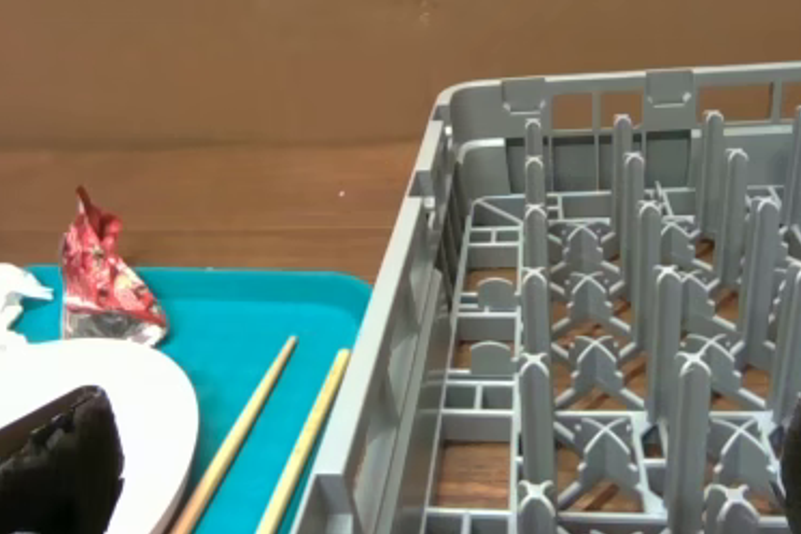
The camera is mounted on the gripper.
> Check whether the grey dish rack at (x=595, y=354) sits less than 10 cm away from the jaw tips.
No.
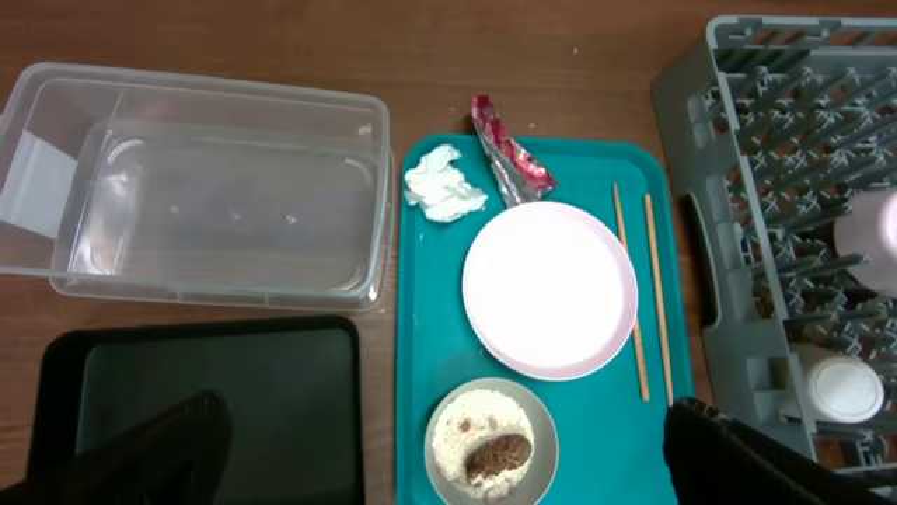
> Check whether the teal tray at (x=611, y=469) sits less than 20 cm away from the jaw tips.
No.
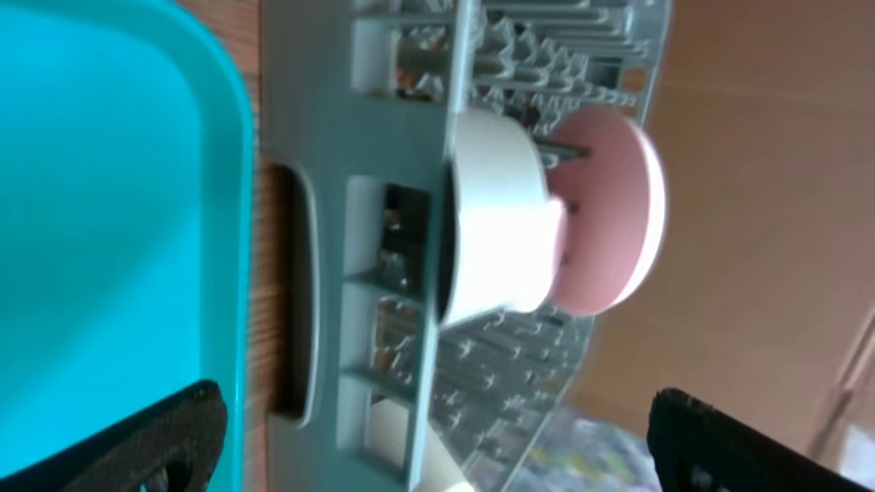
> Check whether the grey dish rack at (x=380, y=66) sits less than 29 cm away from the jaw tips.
Yes.
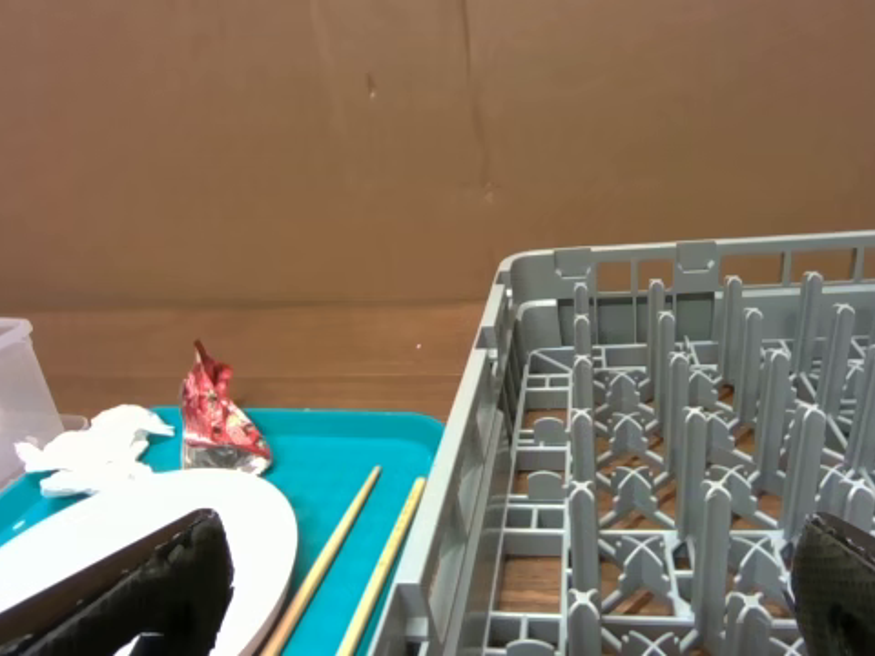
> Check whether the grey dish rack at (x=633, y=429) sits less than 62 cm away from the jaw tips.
Yes.
